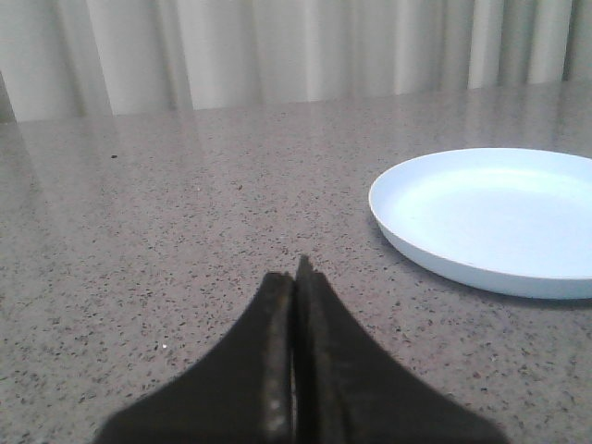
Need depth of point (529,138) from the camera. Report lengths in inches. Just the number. 18.0
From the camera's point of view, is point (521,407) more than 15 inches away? No.
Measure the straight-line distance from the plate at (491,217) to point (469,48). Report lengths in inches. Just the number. 17.1
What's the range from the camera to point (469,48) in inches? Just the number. 26.1
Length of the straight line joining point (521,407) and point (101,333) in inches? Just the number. 7.9
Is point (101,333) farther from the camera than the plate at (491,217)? No.
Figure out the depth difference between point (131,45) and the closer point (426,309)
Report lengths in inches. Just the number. 17.0
